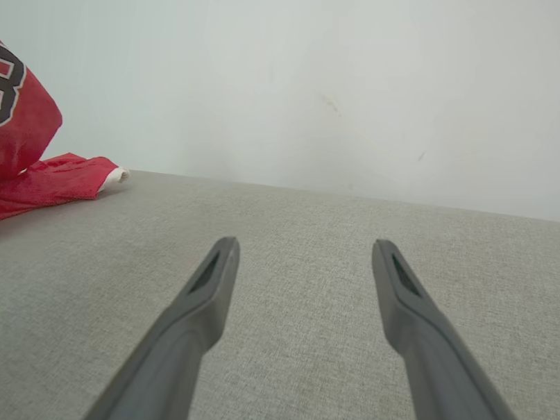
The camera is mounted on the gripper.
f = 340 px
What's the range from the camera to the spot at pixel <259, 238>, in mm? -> 338
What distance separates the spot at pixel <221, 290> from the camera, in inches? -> 3
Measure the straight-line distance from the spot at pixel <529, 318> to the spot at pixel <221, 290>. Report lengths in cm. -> 23
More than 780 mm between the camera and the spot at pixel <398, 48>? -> no
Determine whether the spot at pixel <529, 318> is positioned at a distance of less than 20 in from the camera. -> yes
